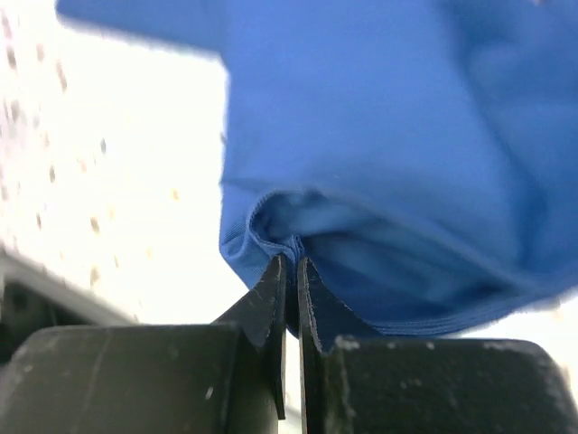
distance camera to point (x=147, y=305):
43 cm
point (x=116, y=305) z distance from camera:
45 cm
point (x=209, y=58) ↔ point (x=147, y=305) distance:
29 cm
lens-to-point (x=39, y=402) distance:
3 cm
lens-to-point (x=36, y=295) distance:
48 cm
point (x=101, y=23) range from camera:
41 cm
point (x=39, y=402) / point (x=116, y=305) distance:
48 cm
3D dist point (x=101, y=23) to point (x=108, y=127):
12 cm
